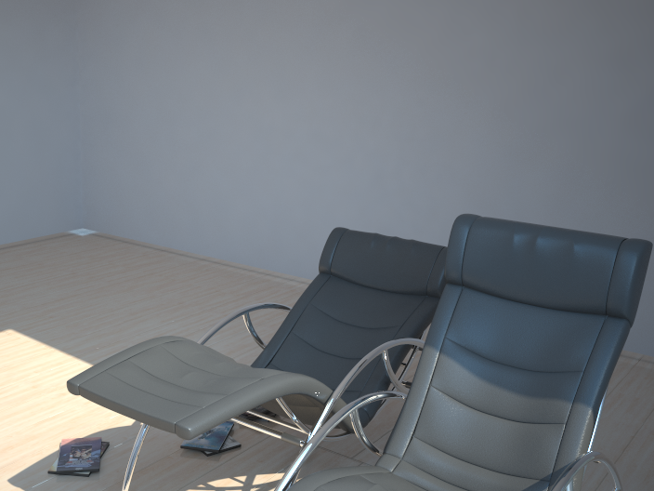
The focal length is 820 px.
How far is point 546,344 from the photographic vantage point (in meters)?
3.13

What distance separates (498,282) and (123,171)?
5295 mm

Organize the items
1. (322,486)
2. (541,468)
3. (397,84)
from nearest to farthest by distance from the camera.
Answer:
(322,486) → (541,468) → (397,84)

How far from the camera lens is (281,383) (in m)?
3.02

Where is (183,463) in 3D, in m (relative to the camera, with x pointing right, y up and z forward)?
(-0.67, -1.01, 3.83)

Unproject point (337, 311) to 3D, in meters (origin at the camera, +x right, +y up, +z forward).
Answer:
(0.05, -0.33, 4.19)

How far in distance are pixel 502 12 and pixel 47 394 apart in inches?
148

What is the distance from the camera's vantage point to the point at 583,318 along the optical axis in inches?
123

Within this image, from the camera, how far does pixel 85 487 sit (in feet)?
11.7

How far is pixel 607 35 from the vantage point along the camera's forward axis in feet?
17.1

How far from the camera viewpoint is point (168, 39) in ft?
23.6

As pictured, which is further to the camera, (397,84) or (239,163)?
(239,163)

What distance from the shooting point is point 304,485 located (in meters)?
2.63

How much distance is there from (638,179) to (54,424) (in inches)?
148

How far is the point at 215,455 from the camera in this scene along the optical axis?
392cm

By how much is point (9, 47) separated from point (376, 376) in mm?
5192

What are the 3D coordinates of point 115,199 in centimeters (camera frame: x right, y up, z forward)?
(-206, 45, 793)

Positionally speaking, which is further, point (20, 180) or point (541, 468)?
point (20, 180)

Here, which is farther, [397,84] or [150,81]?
[150,81]

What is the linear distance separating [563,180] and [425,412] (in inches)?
112

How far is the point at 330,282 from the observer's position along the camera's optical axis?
435 cm

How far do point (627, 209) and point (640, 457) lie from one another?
5.79 feet

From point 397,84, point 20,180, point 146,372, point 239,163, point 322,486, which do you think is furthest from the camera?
point 20,180
